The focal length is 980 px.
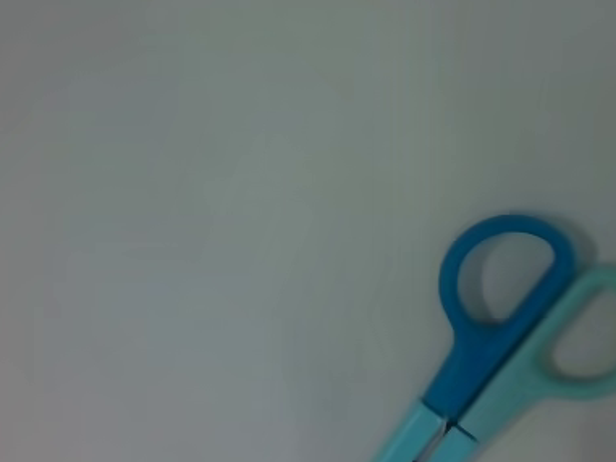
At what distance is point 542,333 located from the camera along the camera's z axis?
25.3cm

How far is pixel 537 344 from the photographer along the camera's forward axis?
0.253 meters

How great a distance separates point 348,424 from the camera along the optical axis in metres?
0.266

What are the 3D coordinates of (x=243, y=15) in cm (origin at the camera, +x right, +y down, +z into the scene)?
(-1.7, -5.6, 25.5)

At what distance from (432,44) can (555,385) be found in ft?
0.298

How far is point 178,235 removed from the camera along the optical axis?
266mm

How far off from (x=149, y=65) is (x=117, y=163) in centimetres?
2.8

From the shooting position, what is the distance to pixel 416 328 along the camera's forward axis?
0.259 metres

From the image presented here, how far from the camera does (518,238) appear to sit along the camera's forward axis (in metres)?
0.253

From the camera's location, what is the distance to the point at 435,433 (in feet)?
0.852

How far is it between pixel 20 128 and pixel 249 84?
6.6 centimetres

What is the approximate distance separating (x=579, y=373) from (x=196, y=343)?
0.099 m

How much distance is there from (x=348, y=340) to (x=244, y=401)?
33mm

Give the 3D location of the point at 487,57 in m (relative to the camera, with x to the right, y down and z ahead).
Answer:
(0.044, -0.043, 0.248)

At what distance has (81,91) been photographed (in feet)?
0.866

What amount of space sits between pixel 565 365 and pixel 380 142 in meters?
0.073

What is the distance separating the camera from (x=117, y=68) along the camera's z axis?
0.262 m

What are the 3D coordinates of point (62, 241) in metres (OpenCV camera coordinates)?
(-0.068, 0.003, 0.271)
